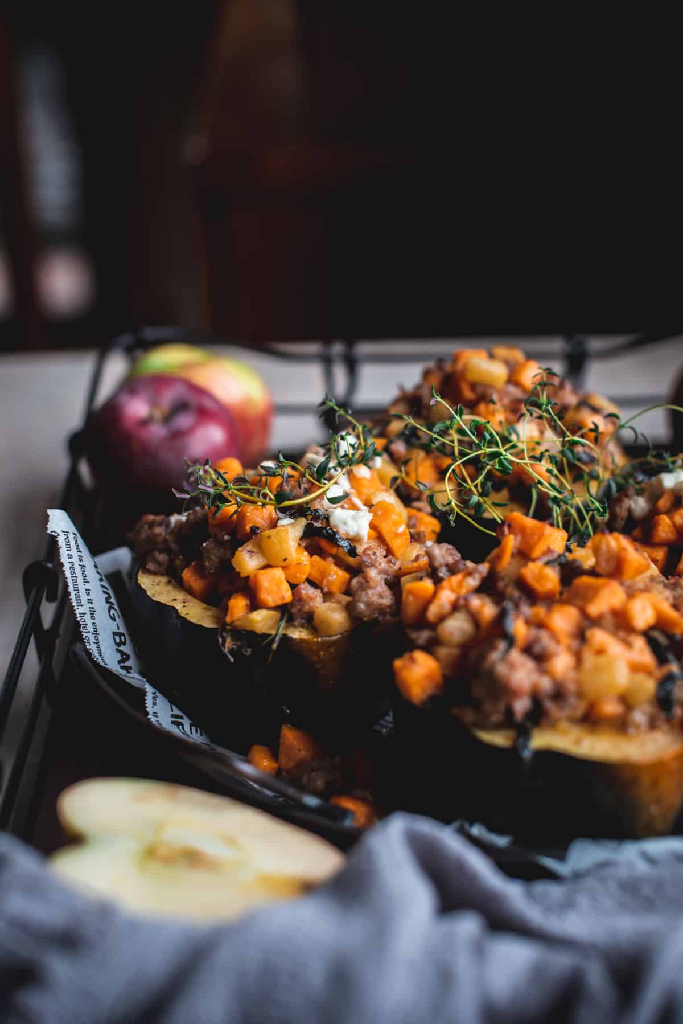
Compute the depth of the halved apple at 183,850 in camera coordinates.
42.1 centimetres.
Compute the depth of the whole red and green apple at 157,437 in camera coordinates.
65.4 centimetres.
Compute the depth of the point at 517,696 in camera coordinates.
44.6 centimetres.
Compute the depth of the stuffed acorn squash half at 279,592 in camera coordinates.
50.0 centimetres.
Compute the depth of the roasted acorn squash at 259,667 in camera coordinates.
50.4 centimetres.
